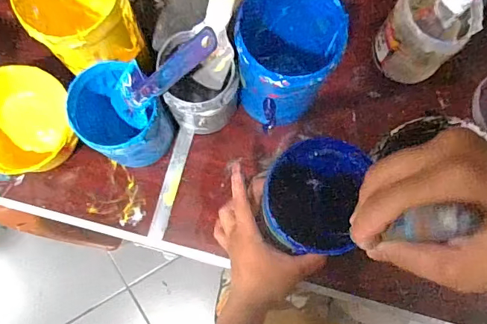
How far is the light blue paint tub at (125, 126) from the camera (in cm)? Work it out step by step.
Opposite edges: (86, 68), (151, 165)
Real size ≈ 12.3 cm
Apparent size = sqrt((151 - 86)^2 + (165 - 68)^2) = 117 px
Focal length ≈ 430 px
Distance from the camera = focal length * real size / apparent size = 430 * 12.3 / 117 = 45.2 cm
